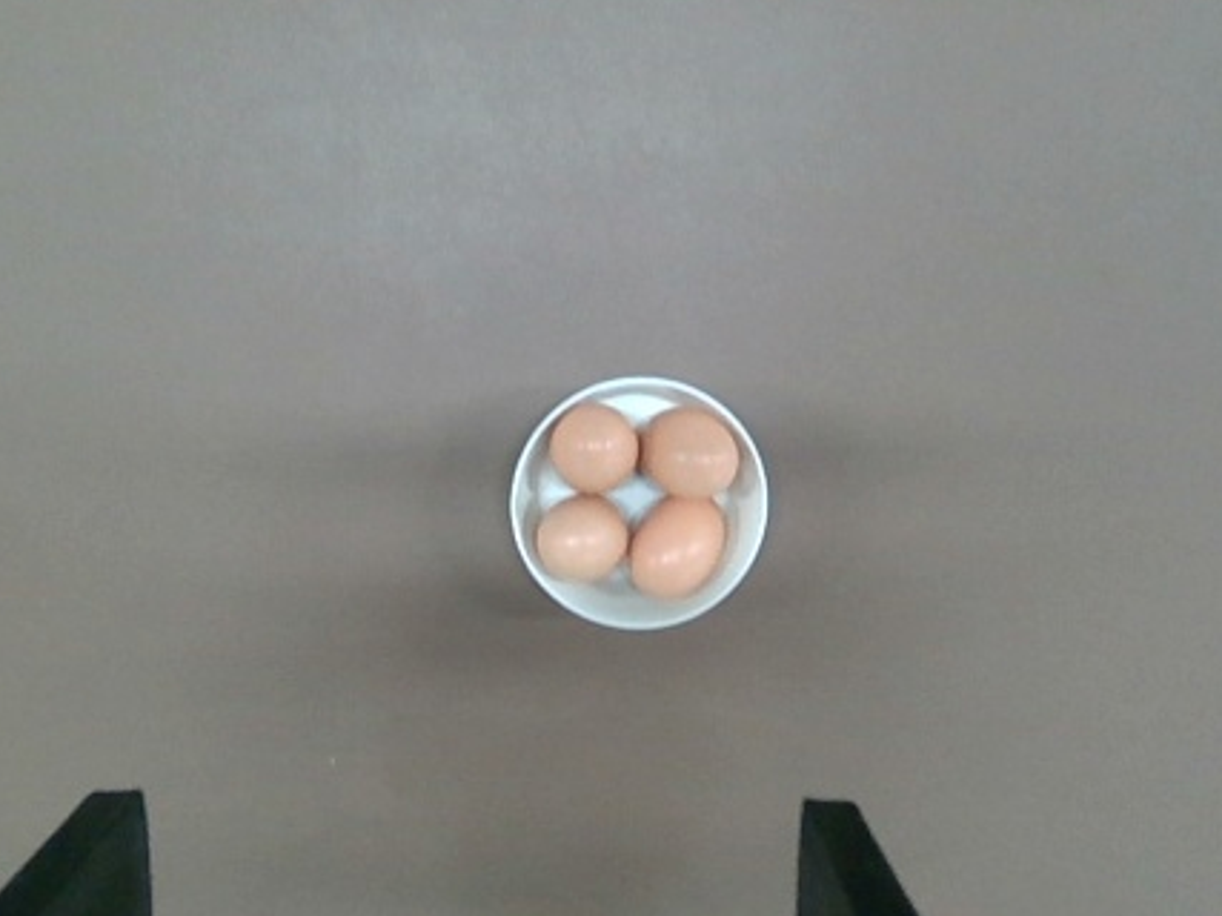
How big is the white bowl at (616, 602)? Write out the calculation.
Physical size ≈ 12.1 cm
Opposite edges: (510, 502), (765, 502)
Apparent size = 765 - 510 = 255 px
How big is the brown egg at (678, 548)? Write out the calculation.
Physical size ≈ 4.6 cm
Opposite edges: (678, 499), (678, 596)
Apparent size = 596 - 499 = 97 px
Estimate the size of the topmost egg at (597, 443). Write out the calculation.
Physical size ≈ 4.1 cm
Opposite edges: (563, 478), (626, 415)
Apparent size = √((626 - 563)² + (478 - 415)²) = 89 px
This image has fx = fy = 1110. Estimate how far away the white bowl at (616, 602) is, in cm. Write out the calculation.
Distance = focal length × physical size / apparent size = 1110 × 12.1 / 255 = 52.7 cm
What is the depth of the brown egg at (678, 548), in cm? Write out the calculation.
Distance = focal length × physical size / apparent size = 1110 × 4.6 / 97 = 52.6 cm
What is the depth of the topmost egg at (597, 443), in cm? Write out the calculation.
Distance = focal length × physical size / apparent size = 1110 × 4.1 / 89 = 51.1 cm
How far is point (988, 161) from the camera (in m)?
0.542
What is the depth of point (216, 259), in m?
0.544
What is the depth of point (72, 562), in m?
0.565
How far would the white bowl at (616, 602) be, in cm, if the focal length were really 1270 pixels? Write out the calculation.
Distance = focal length × physical size / apparent size = 1270 × 12.1 / 255 = 60.3 cm
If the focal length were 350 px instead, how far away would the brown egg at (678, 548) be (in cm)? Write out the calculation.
Distance = focal length × physical size / apparent size = 350 × 4.6 / 97 = 16.6 cm
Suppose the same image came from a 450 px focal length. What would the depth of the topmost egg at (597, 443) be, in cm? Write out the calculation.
Distance = focal length × physical size / apparent size = 450 × 4.1 / 89 = 20.7 cm
